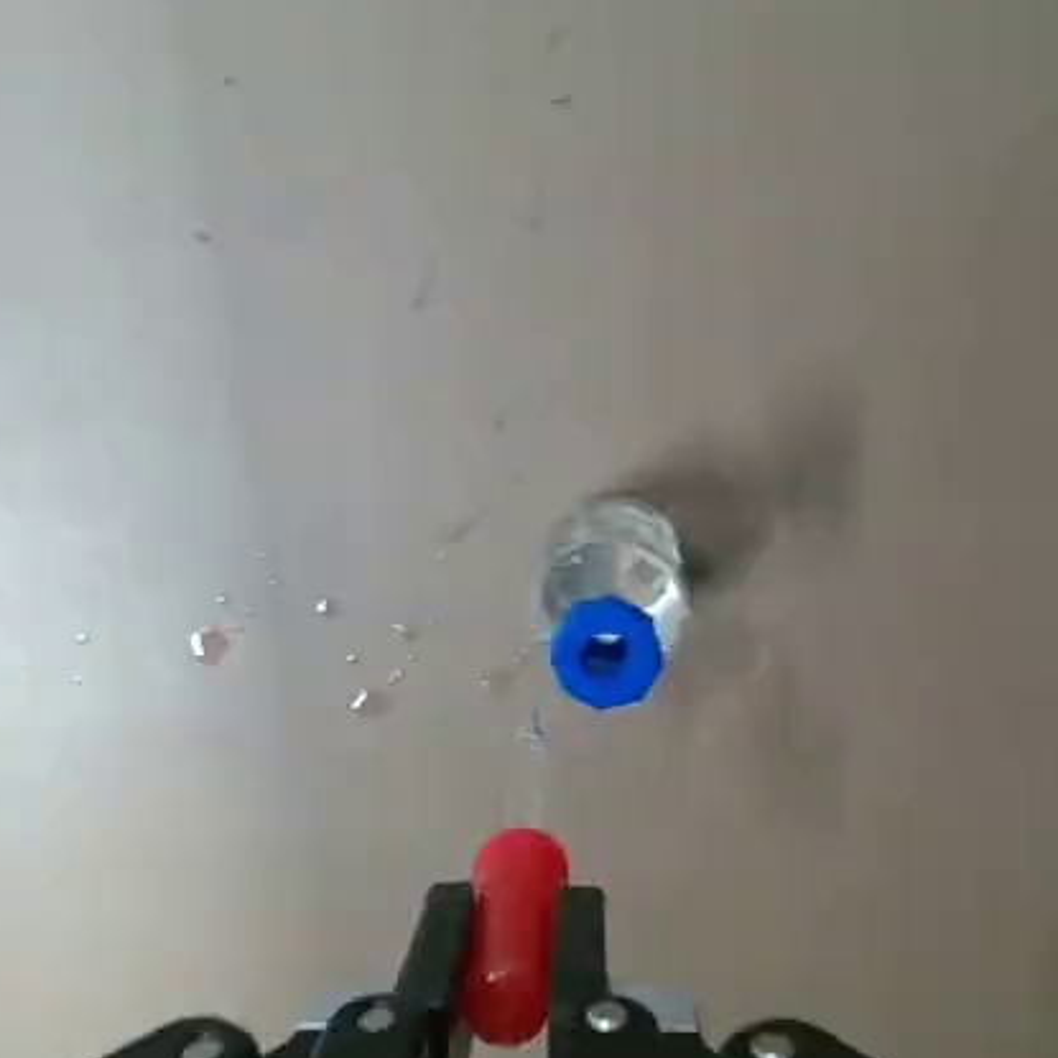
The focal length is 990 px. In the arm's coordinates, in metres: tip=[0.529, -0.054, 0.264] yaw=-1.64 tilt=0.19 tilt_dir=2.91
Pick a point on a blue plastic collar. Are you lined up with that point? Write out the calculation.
Blue plastic collar: at (615, 608)
Where the gripper would land: (564, 605)
Error right in the image ≈ 0.017 m
Error up in the image ≈ 0.000 m
Image right, in the arm's axes = (cos(yaw), sin(yaw)) = (cos(-1.64), sin(-1.64)) = (-0.069, -0.998)
Image up, in the arm's axes = (-sin(yaw), cos(yaw)) = (0.998, -0.069)
Move = error right · image right + error up · image up = 0.017 · (-0.069, -0.998) + 0.000 · (0.998, -0.069) = (-0.001, -0.017) m
New position = tip + move = (0.529, -0.054) + (-0.001, -0.017) = (0.528, -0.071) m
Length of the move = √((-0.001)² + (-0.017)²) = 0.017 m
Lined up (within 0.02 m)? 0.017 < 0.02, so yes
